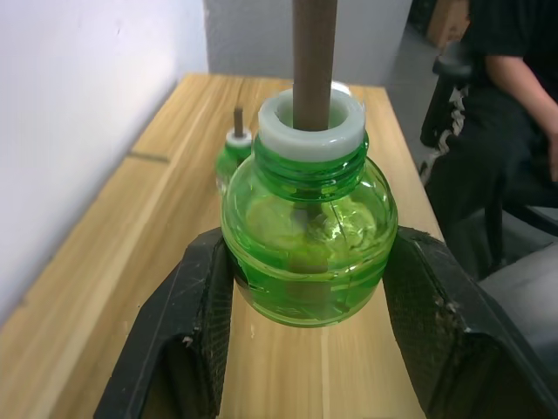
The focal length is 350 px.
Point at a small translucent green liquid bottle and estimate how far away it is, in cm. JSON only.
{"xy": [309, 214], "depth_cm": 7.2}
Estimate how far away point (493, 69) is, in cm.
85.3
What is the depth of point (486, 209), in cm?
85.9
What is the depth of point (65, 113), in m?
0.26
